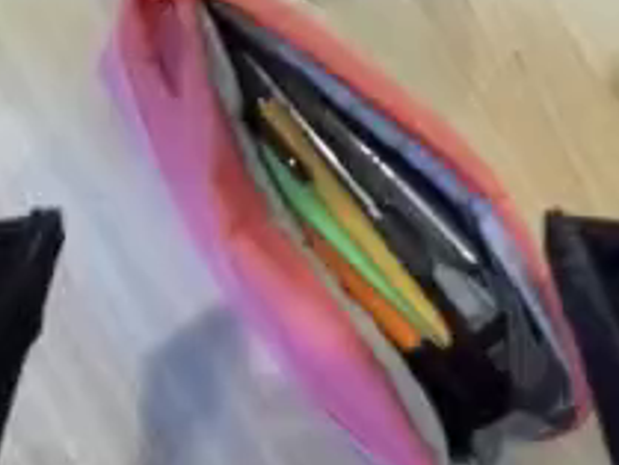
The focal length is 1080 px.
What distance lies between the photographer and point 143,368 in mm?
438

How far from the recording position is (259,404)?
1.429 feet

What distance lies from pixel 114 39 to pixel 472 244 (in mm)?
159

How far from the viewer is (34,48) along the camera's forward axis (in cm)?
44.5

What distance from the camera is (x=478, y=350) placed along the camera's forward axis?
1.325ft

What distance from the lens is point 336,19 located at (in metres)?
0.439

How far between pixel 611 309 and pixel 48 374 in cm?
32.6

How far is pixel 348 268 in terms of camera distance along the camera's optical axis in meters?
0.398

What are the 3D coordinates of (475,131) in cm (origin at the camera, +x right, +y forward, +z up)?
(6.7, 43.6, 4.1)

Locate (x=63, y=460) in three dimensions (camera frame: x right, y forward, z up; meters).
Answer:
(-0.098, 0.438, -0.090)

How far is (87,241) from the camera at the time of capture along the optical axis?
441 millimetres

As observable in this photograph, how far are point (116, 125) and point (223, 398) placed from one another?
0.388ft

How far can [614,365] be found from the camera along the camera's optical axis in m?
0.149

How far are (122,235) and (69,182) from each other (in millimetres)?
31

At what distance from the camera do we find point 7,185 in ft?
1.453

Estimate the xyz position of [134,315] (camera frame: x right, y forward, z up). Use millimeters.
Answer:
(-70, 439, -33)
